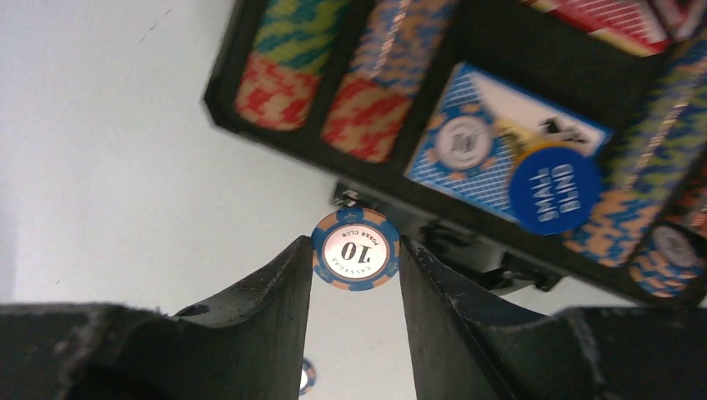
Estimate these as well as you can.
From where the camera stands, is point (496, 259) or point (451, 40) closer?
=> Point (451, 40)
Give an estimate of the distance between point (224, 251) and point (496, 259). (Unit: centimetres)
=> Around 21.2 centimetres
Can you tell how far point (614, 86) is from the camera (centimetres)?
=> Around 19.2 centimetres
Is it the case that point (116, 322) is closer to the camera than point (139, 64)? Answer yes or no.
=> Yes
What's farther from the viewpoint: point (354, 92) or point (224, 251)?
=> Point (224, 251)
